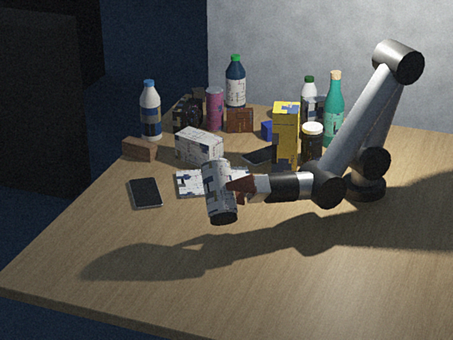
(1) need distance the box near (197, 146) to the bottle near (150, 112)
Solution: I'd say 22 centimetres.
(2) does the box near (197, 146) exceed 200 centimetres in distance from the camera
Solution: yes
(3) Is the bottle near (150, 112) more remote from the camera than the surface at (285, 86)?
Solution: no
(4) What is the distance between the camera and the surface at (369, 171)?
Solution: Estimated at 222 centimetres.
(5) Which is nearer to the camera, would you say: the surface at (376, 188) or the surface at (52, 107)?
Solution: The surface at (376, 188), I think.
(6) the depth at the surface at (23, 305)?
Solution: About 318 centimetres from the camera.
